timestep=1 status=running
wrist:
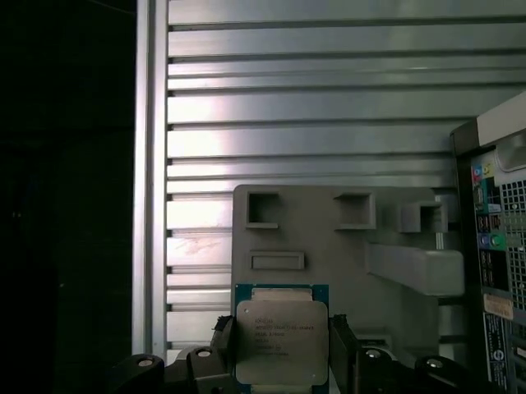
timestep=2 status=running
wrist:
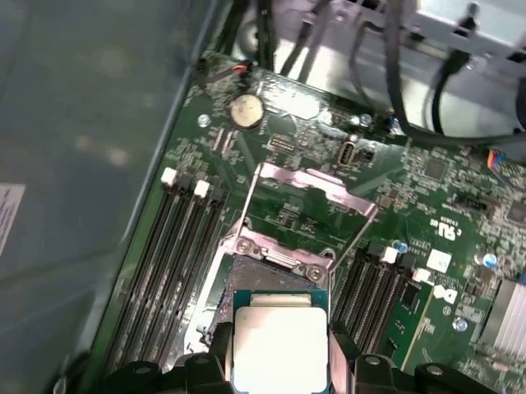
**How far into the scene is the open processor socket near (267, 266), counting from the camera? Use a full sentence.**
Along the camera's viewing axis, the open processor socket near (267, 266) is 20.1 centimetres out.

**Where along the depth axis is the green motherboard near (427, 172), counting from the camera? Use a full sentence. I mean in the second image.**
In camera coordinates, the green motherboard near (427, 172) has a depth of 20.5 centimetres.

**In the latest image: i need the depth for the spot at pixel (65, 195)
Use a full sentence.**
From where the picture was taken, the spot at pixel (65, 195) is about 12.7 centimetres away.

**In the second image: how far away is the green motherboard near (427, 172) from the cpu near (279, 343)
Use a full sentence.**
The distance from the cpu near (279, 343) to the green motherboard near (427, 172) is 14.0 centimetres.

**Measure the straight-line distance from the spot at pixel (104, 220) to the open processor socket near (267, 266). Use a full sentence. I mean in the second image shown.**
Measured point to point, the spot at pixel (104, 220) and the open processor socket near (267, 266) are 9.6 centimetres apart.

